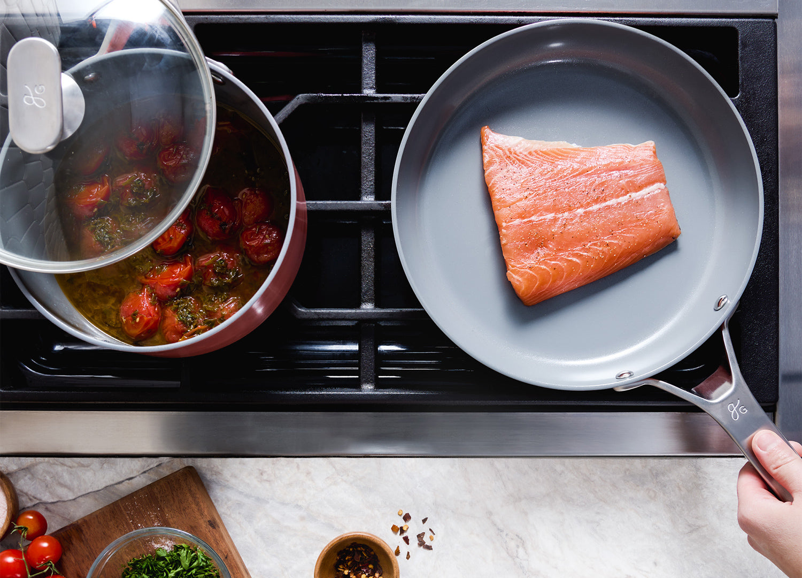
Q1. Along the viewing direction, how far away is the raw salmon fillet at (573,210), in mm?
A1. I'd estimate 582 mm.

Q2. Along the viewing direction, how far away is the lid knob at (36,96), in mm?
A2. I'd estimate 414 mm.

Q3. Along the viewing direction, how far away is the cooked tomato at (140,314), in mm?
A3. I'd estimate 526 mm.

